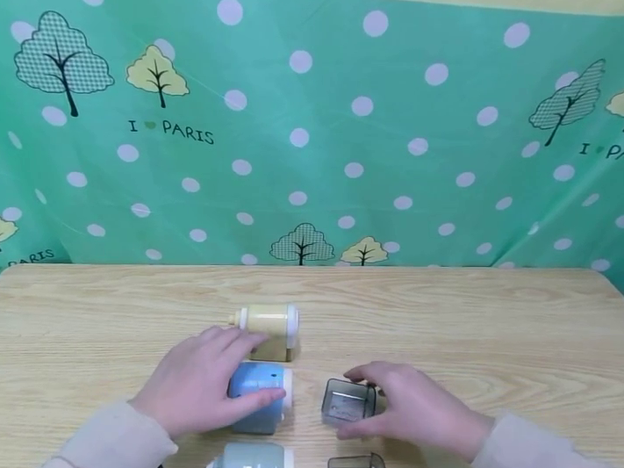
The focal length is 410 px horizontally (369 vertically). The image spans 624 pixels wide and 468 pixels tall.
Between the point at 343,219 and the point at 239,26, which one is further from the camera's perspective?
the point at 343,219

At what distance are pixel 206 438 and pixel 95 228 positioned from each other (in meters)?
0.37

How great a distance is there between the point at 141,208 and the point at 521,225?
0.59 meters

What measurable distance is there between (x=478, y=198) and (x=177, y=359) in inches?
18.86

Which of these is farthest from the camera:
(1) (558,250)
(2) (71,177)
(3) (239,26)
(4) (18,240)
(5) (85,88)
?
(1) (558,250)

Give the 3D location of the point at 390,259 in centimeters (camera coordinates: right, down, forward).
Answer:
(13.0, 4.7, 69.9)

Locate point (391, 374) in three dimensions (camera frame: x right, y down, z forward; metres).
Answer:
(0.080, 0.158, 0.429)

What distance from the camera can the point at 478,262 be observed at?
2.345 feet

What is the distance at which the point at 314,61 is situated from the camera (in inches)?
18.35

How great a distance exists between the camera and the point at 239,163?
536mm

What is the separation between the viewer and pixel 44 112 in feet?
1.56

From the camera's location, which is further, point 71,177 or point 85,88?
point 71,177

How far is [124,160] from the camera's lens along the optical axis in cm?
53.4

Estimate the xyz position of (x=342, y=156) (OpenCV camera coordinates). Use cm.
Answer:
(4.1, -11.6, 55.2)

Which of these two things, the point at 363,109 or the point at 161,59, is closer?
the point at 161,59

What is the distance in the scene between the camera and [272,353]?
523 millimetres

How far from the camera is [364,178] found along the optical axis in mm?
581

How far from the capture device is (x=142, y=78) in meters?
0.47

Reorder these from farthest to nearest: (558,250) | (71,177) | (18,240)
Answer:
(558,250), (18,240), (71,177)

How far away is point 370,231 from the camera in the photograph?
2.158 ft

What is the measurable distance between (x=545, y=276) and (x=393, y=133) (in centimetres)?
40.3

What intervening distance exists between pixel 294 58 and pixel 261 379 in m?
0.39

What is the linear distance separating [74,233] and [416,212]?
53.3cm
